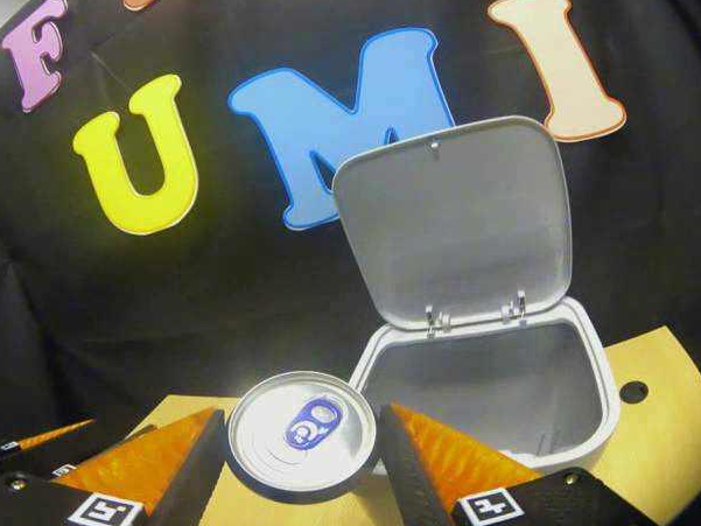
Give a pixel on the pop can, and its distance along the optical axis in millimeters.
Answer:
[302, 432], 132 millimeters

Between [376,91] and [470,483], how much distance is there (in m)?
0.55

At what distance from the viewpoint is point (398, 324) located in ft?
1.17

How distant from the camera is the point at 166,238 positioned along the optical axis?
622mm

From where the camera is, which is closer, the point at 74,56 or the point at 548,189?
the point at 548,189

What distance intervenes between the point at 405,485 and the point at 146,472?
0.08m

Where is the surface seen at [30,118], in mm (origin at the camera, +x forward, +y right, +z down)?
(553, -718, -379)

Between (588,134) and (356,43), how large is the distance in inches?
15.51

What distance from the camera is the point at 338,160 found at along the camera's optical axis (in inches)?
21.47

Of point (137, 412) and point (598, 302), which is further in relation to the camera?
point (137, 412)

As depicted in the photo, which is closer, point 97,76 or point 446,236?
point 446,236

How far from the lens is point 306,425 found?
0.13 meters

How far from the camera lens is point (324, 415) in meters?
0.14

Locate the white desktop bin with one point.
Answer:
(558, 426)

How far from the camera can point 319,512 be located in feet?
1.30

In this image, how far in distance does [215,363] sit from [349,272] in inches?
14.38

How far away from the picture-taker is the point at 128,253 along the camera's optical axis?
0.64 m

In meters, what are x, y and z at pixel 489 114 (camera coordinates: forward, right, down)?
(0.490, 0.213, -0.246)

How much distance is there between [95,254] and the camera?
2.144ft
